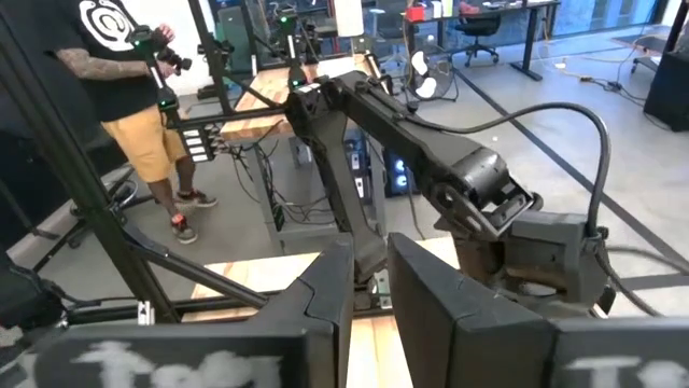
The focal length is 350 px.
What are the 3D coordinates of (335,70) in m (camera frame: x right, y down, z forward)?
(-0.037, -0.677, 1.972)

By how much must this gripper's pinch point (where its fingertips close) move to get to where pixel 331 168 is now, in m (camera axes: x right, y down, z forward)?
(-0.026, -0.050, 0.395)

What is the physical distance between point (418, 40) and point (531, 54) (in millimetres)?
1735

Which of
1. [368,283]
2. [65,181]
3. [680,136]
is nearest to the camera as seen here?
[65,181]

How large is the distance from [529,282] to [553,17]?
19.117ft

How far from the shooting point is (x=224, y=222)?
2.347 m

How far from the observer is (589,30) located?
490.6 centimetres

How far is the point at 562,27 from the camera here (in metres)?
4.905

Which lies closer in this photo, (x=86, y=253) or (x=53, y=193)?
(x=86, y=253)

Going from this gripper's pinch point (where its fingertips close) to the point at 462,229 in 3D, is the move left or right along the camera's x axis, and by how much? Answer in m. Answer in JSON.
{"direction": "right", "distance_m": 0.104}

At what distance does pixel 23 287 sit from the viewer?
60.4 cm

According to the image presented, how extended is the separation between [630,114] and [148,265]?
12.582 feet

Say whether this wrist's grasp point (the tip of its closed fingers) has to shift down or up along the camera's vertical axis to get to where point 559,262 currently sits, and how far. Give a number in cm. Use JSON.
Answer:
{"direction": "down", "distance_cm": 3.9}

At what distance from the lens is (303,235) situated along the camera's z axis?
6.080ft

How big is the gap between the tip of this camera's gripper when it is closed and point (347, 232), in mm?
438

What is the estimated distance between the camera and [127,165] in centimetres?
319.6

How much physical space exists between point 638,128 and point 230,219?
3.269 meters

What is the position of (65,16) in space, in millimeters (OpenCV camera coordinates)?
(-1177, -740, 1475)

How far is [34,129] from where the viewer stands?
1.391 ft

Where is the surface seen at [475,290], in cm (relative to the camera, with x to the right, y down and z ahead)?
(2.7, 2.0, 7.0)

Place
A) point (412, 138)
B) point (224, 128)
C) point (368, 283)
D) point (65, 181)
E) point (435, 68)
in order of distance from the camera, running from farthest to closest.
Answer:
point (435, 68), point (224, 128), point (368, 283), point (65, 181), point (412, 138)

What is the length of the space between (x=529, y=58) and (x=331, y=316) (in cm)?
510.9

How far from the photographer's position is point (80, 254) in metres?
2.320

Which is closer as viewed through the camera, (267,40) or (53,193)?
(267,40)

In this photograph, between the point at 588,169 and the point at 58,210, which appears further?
the point at 58,210

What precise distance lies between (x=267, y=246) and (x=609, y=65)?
4.423 meters

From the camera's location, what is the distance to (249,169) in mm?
1671
